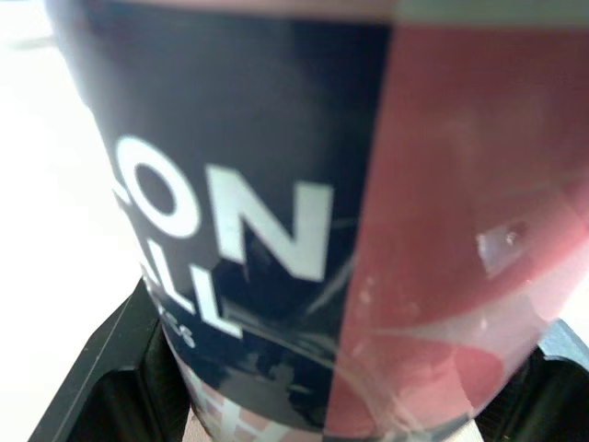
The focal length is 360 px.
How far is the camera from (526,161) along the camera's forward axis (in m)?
0.04

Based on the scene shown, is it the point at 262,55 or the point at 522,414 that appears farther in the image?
the point at 522,414

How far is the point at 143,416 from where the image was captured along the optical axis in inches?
2.50

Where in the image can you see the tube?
(304, 231)

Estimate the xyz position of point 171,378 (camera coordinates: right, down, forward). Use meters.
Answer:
(-0.023, 0.030, 0.068)

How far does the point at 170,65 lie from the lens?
0.116ft

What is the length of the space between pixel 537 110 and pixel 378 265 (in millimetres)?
22

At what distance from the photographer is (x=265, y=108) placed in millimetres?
35

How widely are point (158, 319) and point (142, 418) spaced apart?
0.056ft

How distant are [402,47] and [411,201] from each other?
15 mm

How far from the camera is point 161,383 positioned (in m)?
0.06

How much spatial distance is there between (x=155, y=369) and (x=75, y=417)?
0.043 ft

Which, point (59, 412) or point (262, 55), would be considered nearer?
point (262, 55)

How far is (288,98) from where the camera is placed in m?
0.03

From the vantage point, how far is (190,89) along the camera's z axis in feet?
0.12

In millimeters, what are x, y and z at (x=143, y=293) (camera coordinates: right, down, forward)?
(-30, 15, 71)

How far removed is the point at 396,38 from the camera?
3.1 cm
